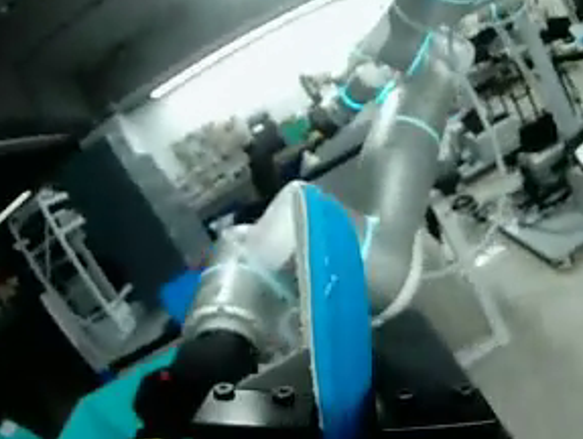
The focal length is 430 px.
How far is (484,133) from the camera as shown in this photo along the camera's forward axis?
287.2 cm

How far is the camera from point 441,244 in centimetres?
143.2

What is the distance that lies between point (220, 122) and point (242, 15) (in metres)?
1.498

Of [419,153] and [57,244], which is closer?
[419,153]

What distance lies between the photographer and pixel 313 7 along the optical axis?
200.25 inches

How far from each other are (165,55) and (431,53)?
18.529 feet

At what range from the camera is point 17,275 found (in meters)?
3.937

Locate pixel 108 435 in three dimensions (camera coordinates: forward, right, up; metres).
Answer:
(0.724, -0.374, -0.430)

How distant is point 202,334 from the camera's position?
0.387 meters

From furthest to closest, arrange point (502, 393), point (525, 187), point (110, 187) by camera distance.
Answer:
1. point (525, 187)
2. point (110, 187)
3. point (502, 393)

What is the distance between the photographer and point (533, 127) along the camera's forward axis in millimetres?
2009

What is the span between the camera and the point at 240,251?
1.485 feet

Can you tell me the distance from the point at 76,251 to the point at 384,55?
4107 mm

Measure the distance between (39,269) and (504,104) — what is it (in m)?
4.757

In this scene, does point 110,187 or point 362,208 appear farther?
point 110,187

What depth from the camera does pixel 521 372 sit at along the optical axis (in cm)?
128.9

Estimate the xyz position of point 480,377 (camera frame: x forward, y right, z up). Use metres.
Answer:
(1.400, 0.679, -0.593)

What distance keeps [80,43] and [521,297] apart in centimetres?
502.1

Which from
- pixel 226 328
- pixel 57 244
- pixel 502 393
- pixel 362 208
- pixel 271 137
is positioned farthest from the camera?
pixel 271 137

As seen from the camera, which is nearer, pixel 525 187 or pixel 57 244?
pixel 525 187

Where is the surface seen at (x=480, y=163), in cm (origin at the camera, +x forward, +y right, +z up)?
(301.7, 142.7, 41.8)

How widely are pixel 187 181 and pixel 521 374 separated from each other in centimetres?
540.7

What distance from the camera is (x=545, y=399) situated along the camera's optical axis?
3.675 ft
